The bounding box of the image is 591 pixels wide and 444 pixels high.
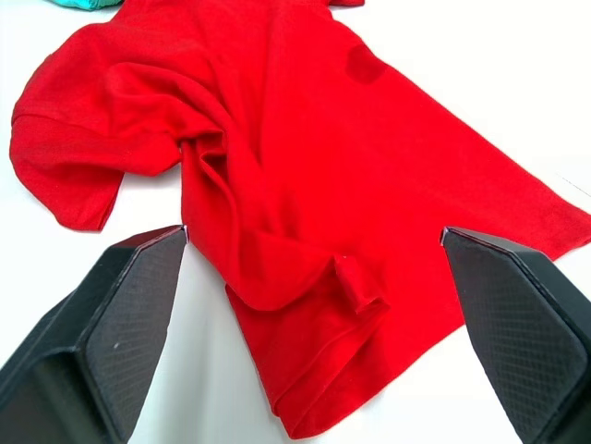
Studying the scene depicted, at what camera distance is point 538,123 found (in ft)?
0.806

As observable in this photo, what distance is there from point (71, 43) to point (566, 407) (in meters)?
0.324

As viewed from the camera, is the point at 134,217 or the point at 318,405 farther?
the point at 134,217

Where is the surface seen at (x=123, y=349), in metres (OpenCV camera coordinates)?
(-0.031, 0.024, 0.065)

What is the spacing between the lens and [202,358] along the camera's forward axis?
17.3 centimetres

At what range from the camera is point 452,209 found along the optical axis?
20.3 centimetres

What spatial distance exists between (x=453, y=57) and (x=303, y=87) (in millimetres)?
137

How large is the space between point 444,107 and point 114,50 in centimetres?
23.6

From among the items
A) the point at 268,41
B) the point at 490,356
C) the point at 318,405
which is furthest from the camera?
the point at 268,41

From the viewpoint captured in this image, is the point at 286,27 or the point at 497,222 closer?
the point at 497,222

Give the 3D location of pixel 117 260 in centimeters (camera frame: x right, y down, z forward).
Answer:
(-3.4, 0.8, 6.9)

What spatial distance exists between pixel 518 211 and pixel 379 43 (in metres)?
0.199

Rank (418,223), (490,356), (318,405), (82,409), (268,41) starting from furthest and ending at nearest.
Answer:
(268,41)
(418,223)
(318,405)
(490,356)
(82,409)

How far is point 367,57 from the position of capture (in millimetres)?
281

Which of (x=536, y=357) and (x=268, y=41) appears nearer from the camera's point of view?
(x=536, y=357)

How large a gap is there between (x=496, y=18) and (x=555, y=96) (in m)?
0.112

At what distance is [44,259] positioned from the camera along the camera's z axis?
8.01 inches

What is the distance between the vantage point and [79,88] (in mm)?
252

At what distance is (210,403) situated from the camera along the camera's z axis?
0.531ft

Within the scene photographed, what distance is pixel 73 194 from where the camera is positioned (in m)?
0.218

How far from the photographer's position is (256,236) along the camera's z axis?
7.09 inches

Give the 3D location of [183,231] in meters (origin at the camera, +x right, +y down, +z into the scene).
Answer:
(-0.032, 0.003, 0.102)

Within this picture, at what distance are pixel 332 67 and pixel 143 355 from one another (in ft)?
0.860
